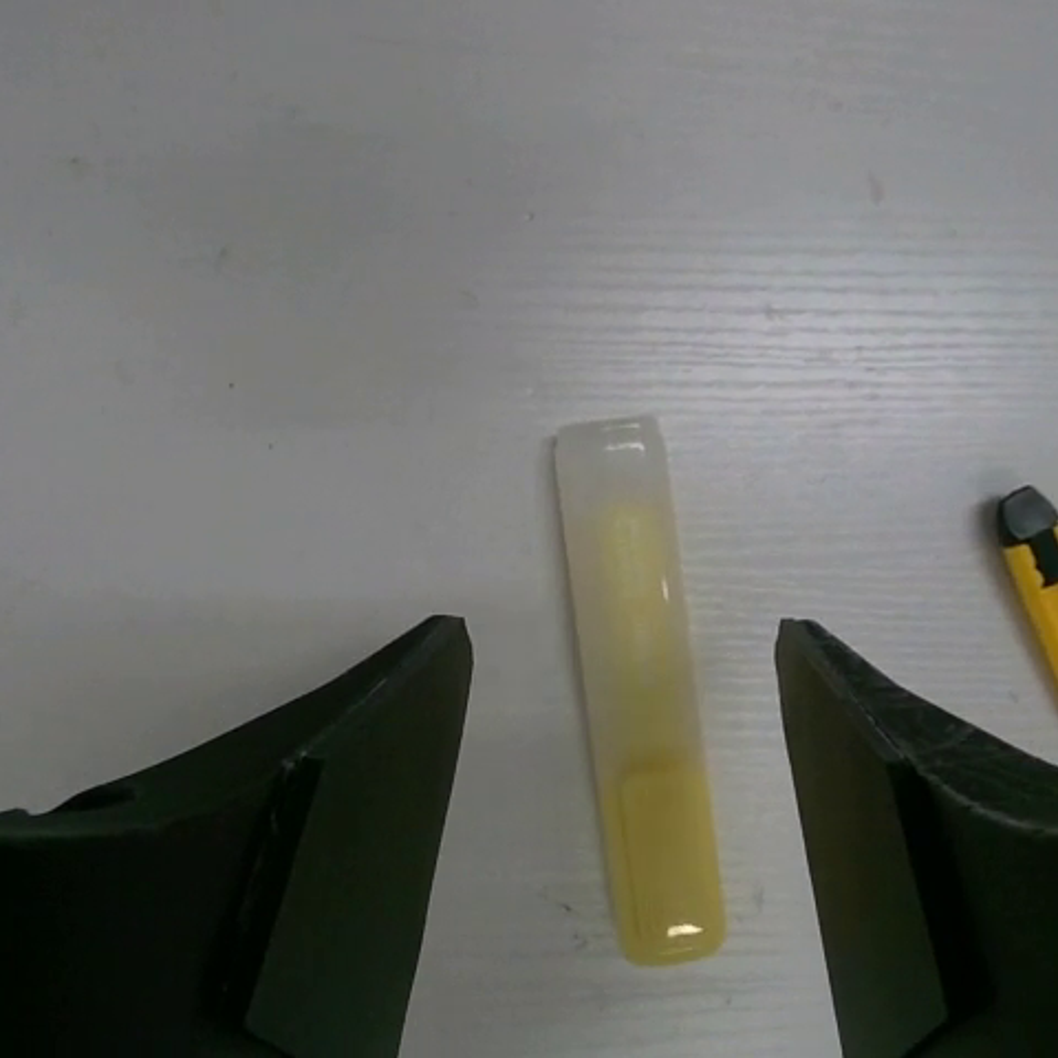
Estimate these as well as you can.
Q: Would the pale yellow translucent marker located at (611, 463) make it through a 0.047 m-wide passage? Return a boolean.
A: true
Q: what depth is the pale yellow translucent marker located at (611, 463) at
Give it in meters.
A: 0.184 m
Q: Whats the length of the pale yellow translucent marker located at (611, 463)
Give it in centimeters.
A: 11.7 cm
